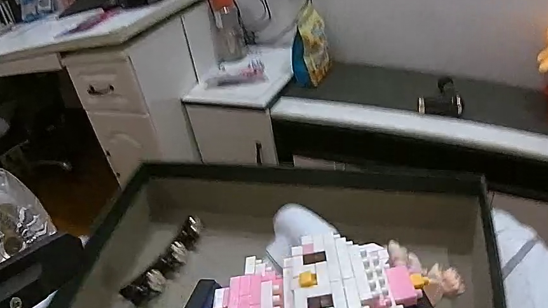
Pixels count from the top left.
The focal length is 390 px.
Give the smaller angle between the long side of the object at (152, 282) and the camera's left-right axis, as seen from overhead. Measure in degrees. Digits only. 54
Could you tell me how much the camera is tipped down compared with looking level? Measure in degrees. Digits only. 36
